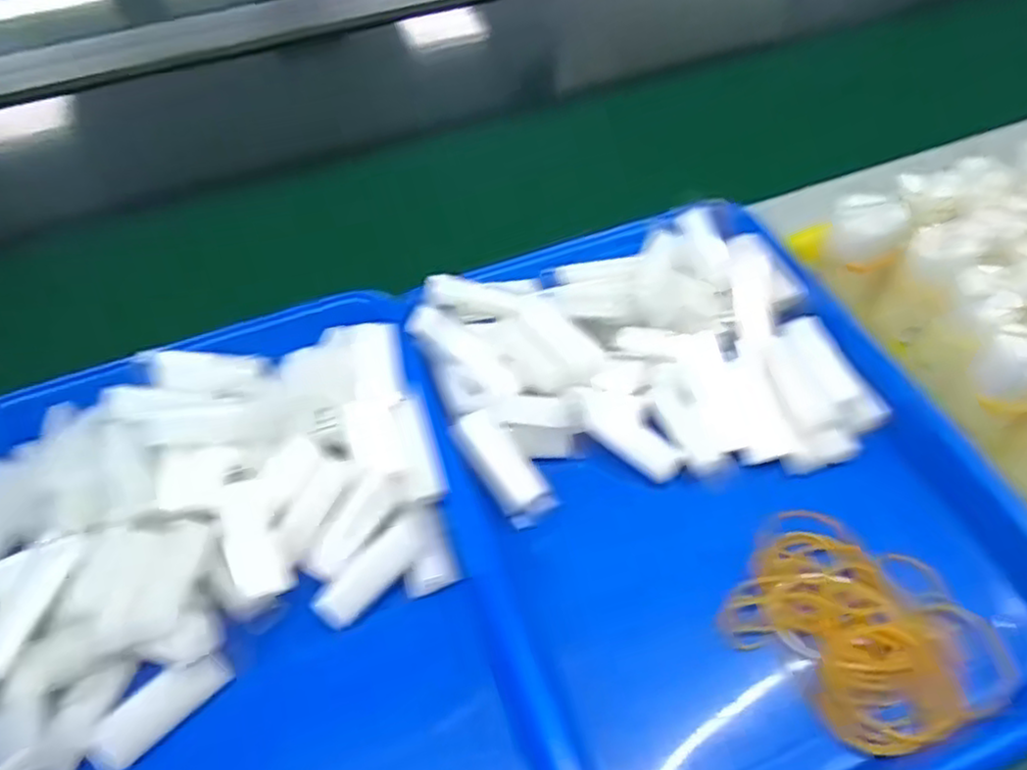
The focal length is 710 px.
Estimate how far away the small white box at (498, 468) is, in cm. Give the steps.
Opposite edges: (466, 414), (539, 515)
True size ≈ 6.5 cm
Apparent size = √((539 - 466)² + (515 - 414)²) = 125 px
Depth = focal length · true size / apparent size = 710 · 6.5 / 125 = 36.9 cm
